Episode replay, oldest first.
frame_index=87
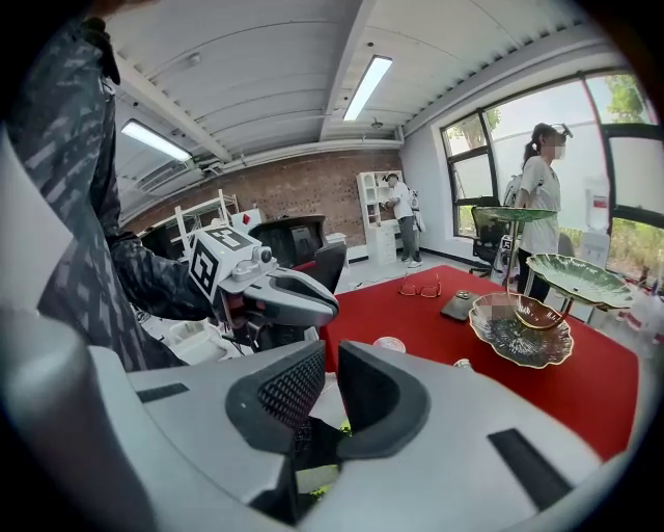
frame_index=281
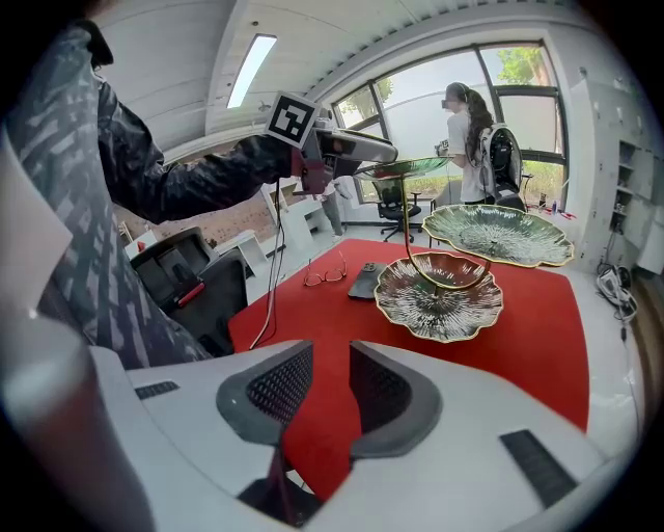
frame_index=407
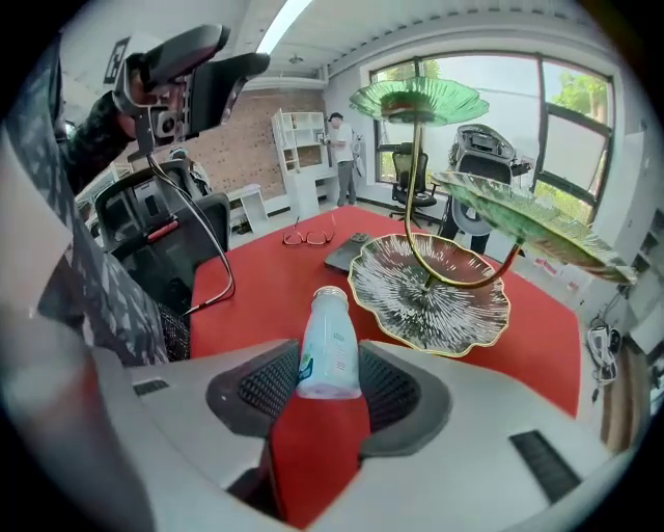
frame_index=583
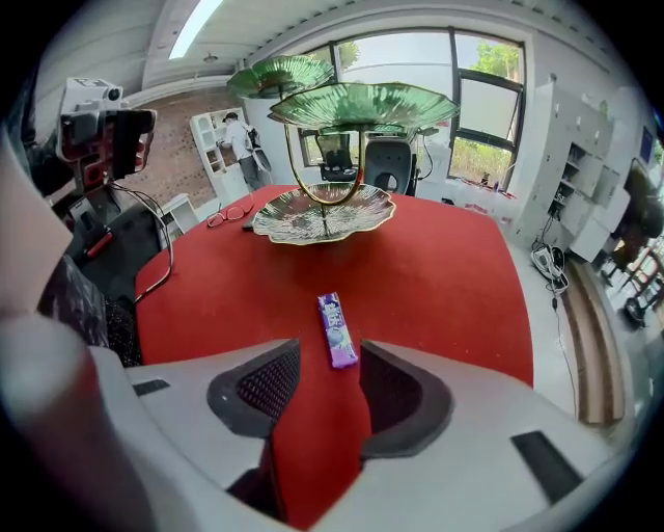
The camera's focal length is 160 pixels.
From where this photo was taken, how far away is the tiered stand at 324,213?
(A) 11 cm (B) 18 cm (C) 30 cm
C
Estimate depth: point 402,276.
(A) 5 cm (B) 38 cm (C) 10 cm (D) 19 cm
D
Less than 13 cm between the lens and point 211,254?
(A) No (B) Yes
A
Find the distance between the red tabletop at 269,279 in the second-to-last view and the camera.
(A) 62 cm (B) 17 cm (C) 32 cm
C
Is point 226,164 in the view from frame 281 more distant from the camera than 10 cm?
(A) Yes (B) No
A
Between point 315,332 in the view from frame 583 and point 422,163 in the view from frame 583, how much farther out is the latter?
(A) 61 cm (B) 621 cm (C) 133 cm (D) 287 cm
C
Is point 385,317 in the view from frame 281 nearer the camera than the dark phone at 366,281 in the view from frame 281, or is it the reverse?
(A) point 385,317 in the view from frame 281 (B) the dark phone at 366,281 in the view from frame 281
A
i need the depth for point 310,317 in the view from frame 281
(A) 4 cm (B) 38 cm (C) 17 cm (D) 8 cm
B
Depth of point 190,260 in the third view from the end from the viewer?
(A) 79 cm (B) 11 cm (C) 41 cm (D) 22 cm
C
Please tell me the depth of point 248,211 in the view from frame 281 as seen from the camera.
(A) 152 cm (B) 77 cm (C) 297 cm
C
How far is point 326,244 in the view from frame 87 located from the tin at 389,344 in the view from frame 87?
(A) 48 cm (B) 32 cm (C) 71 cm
A
